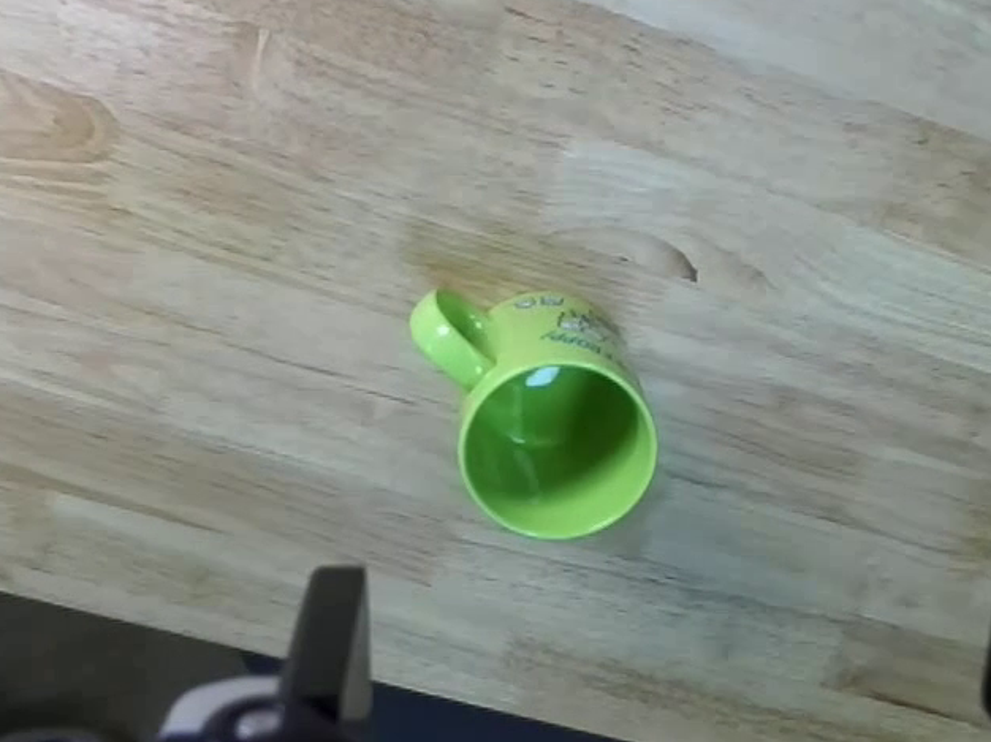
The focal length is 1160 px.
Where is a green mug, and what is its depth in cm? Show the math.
Location: (558, 445)
Edges: (505, 301), (587, 532)
Apparent size = sqrt((587 - 505)^2 + (532 - 301)^2) = 245 px
Real size: about 11.5 cm
Distance = focal length * real size / apparent size = 1160 * 11.5 / 245 = 54.4 cm
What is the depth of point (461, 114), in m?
0.524
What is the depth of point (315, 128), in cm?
52.6
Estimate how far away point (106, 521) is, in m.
0.616
